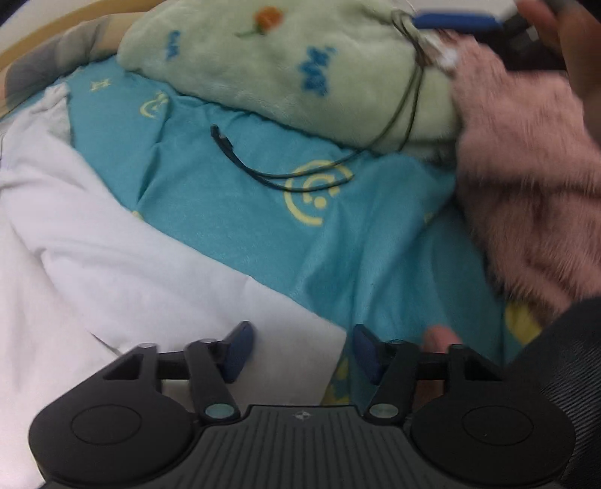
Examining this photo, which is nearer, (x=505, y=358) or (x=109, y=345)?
(x=109, y=345)

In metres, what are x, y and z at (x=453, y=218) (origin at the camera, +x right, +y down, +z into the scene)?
(0.149, -0.044, 0.250)

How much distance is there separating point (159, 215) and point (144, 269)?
57 mm

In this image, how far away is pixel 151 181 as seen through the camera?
0.220 metres

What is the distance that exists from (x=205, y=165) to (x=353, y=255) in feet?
0.561

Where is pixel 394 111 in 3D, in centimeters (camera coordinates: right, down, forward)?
(9.6, -16.0, 25.6)

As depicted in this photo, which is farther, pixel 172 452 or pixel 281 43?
pixel 281 43

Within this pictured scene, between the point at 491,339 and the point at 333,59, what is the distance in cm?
30.8

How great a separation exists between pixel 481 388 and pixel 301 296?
0.143m

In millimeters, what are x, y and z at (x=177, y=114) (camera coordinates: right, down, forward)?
(-168, -195, 304)

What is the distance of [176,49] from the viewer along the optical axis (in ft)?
0.932

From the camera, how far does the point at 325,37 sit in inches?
9.32

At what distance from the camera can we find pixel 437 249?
8.90 inches

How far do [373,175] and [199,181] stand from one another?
0.536 feet

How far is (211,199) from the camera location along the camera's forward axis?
232mm

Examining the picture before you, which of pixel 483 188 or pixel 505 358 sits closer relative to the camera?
pixel 505 358

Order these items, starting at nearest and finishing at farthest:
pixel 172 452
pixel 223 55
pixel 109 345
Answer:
pixel 172 452, pixel 109 345, pixel 223 55

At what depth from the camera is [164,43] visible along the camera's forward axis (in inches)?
11.12

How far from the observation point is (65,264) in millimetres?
148

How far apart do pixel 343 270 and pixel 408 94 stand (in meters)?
0.204

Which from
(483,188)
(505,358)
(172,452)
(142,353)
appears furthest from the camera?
(483,188)

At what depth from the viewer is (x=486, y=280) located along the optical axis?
0.715ft

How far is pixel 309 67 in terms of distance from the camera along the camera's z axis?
244mm
